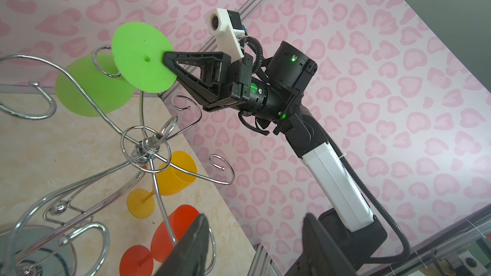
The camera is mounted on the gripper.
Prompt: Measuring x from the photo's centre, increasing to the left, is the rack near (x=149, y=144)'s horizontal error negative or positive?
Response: positive

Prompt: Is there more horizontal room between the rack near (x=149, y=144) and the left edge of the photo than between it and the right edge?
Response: no

